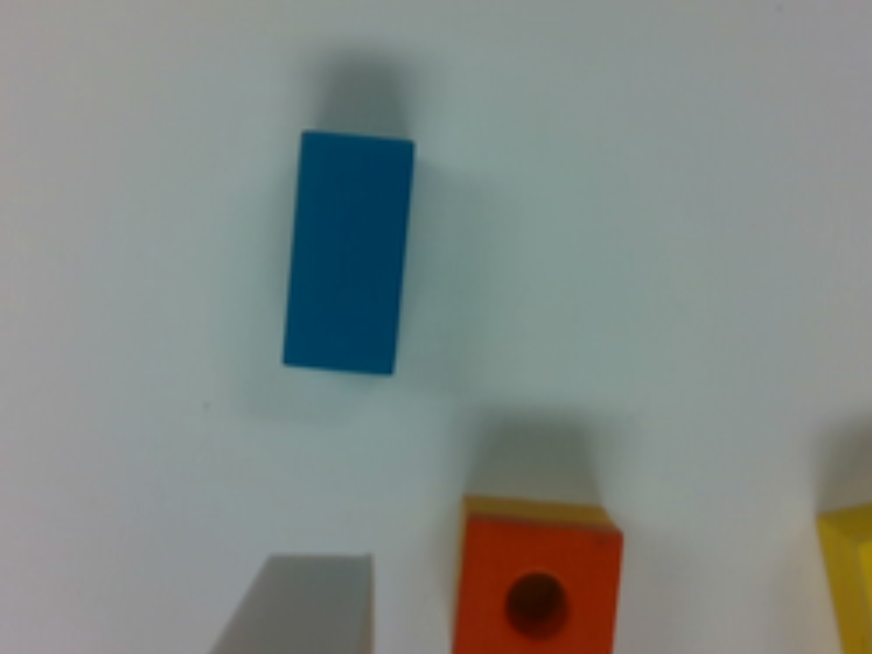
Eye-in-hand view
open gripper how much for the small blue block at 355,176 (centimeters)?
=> 2.7 cm
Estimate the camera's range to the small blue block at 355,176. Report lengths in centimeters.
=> 27.3 cm
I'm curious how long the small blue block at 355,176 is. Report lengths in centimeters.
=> 6.0 cm
